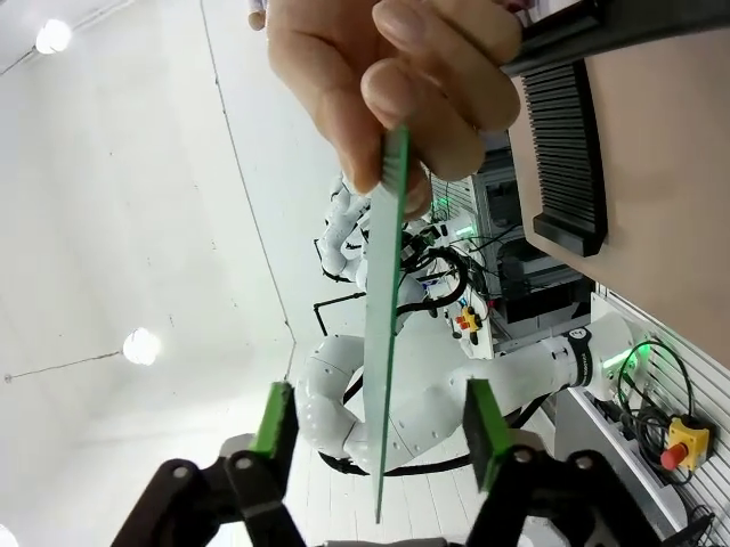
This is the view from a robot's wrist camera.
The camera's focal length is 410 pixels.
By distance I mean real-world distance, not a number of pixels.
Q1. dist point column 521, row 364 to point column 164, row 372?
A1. Point column 164, row 372 lies at a distance from point column 521, row 364 of about 5.96 m.

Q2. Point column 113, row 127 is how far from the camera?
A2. Along the camera's viewing axis, point column 113, row 127 is 4.21 m out.

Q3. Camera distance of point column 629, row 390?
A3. From the viewpoint of this photo, point column 629, row 390 is 0.76 m away.

